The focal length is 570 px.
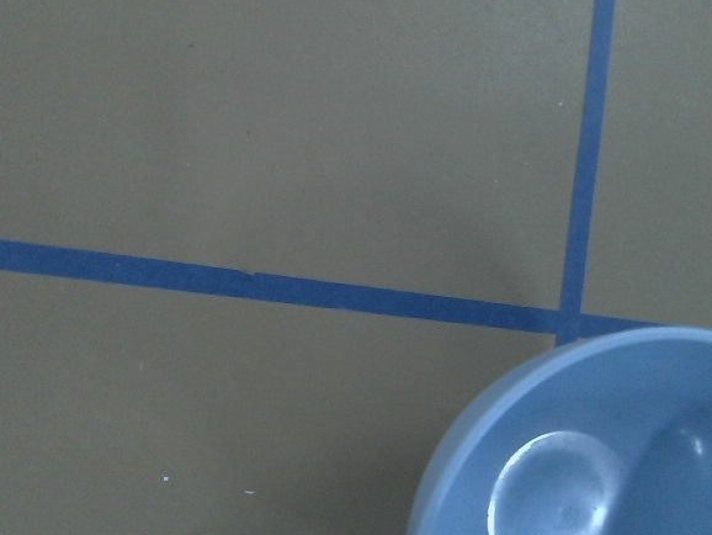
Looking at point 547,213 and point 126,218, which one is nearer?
point 126,218

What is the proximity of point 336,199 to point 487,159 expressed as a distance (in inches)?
2.51

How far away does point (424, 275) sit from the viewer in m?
0.22

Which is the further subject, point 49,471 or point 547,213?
point 547,213

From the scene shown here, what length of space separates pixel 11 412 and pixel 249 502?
0.09 meters

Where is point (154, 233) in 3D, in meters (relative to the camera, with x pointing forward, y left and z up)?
(0.199, 0.070, 0.012)

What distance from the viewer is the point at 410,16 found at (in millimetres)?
222

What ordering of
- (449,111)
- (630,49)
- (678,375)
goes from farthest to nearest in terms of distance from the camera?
(630,49) → (449,111) → (678,375)

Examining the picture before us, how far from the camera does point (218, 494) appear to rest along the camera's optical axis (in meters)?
0.20

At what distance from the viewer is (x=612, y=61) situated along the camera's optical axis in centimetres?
24.4

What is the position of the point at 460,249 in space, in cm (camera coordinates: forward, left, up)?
(22.5, -4.1, 0.7)

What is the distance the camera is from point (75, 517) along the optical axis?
19.2cm

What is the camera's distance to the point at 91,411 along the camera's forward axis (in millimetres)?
194

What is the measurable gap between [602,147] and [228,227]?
159mm

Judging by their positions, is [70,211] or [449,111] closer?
[70,211]

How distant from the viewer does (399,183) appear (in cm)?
22.0

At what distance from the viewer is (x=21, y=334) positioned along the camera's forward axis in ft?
0.62

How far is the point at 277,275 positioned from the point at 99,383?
70mm

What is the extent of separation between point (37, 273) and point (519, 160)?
0.598 ft

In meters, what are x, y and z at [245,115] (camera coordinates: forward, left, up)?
(0.207, 0.040, 0.055)

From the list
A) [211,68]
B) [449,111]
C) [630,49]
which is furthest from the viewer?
[630,49]

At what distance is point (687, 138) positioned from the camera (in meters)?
0.25

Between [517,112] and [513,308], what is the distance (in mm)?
80
